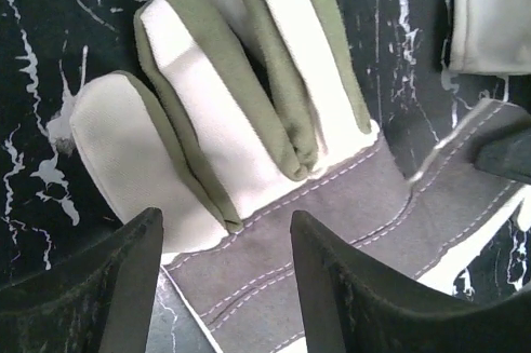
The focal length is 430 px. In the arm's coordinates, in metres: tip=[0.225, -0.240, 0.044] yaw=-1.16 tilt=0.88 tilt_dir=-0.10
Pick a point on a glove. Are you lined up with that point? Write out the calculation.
Glove: at (221, 151)
Spot straight below the gripper: (208, 210)
Error right in the image ≈ 0.003 m
Error up in the image ≈ 0.023 m
Image right, in the arm's axes = (cos(yaw), sin(yaw)) = (cos(-1.16), sin(-1.16)) = (0.399, -0.917)
Image up, in the arm's axes = (-sin(yaw), cos(yaw)) = (0.917, 0.399)
Move = error right × image right + error up × image up = 0.003 × (0.399, -0.917) + 0.023 × (0.917, 0.399) = (0.022, 0.006) m
Goal = tip + move = (0.225, -0.240) + (0.022, 0.006) = (0.247, -0.234) m
Distance to move = √(0.022² + 0.006²) = 0.023 m
Lined up (within 0.02 m)? 0.023 ≥ 0.02, so no
